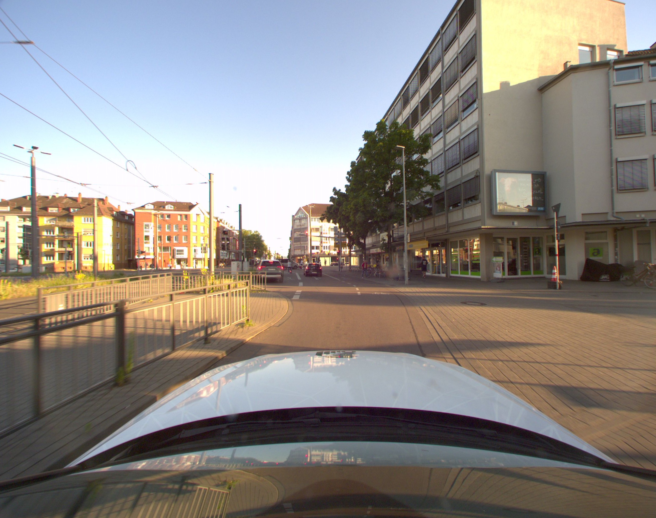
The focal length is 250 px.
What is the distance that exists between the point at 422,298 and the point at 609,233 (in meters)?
13.6

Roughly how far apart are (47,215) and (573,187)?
102886 mm

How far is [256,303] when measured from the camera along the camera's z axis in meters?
8.24

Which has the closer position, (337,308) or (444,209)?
(337,308)

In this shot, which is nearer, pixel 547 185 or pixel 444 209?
pixel 547 185

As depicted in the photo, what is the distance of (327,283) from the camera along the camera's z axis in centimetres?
1671

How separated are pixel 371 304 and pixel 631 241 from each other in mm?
16884

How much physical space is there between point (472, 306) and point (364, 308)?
3.48 m

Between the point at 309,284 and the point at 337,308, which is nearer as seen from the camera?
the point at 337,308

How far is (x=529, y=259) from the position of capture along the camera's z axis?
17.4 meters

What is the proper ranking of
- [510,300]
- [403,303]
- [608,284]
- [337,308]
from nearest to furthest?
[337,308] → [403,303] → [510,300] → [608,284]

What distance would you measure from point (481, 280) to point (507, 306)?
9118 millimetres

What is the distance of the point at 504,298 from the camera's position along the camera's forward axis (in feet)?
30.8

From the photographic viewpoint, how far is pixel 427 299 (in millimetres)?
9057

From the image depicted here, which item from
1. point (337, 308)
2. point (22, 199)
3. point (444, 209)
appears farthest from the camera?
point (22, 199)

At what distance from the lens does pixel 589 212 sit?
14.4m

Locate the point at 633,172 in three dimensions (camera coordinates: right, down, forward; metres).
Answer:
(17.01, -4.73, 13.89)

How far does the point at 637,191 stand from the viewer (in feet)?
45.5

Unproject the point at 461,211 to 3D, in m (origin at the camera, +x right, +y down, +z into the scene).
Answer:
(9.30, -3.32, 17.70)

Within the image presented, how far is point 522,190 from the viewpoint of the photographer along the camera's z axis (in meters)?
15.5

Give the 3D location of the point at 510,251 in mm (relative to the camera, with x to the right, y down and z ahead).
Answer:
(14080, -472, 19442)

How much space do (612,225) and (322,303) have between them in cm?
1630

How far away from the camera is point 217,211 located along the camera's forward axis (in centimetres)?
2087
